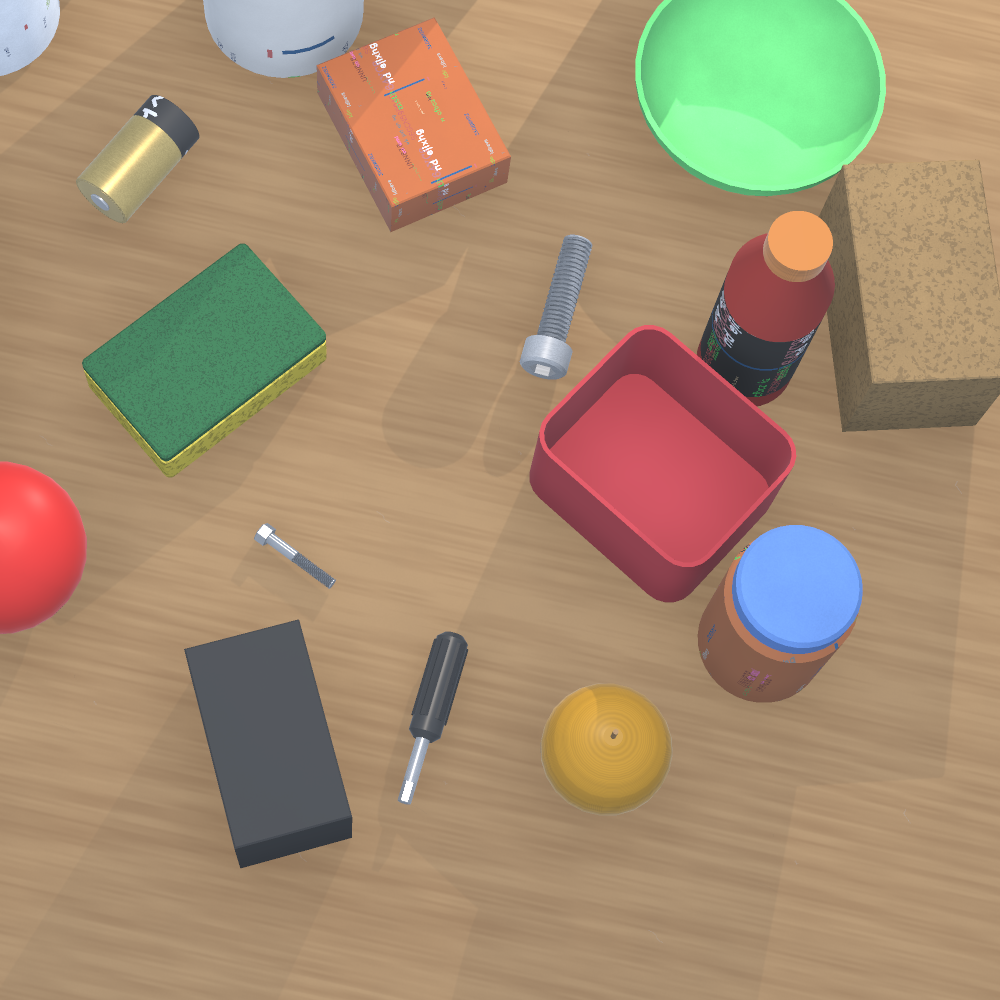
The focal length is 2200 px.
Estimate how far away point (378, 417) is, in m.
1.123
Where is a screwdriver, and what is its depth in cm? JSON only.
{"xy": [433, 703], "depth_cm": 106.1}
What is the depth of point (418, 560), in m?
1.101
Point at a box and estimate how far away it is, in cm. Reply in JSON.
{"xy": [269, 743], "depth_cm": 100.8}
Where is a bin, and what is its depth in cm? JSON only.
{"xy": [659, 462], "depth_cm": 112.2}
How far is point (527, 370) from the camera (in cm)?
112.9
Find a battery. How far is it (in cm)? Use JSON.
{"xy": [138, 158], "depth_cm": 112.5}
